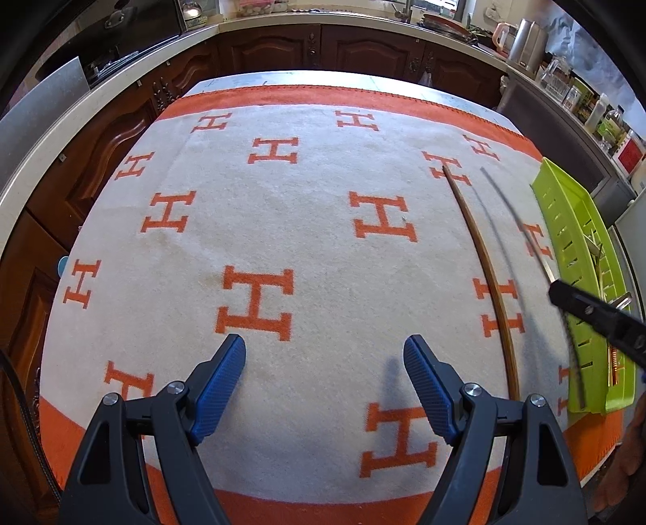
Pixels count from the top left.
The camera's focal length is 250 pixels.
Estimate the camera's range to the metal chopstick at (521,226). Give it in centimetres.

18.8 cm

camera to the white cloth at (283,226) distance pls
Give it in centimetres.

17.0 cm

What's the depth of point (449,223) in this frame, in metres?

0.180 m

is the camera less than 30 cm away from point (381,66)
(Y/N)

N

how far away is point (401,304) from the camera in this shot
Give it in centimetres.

14.8 cm

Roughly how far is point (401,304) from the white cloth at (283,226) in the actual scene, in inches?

3.7 in

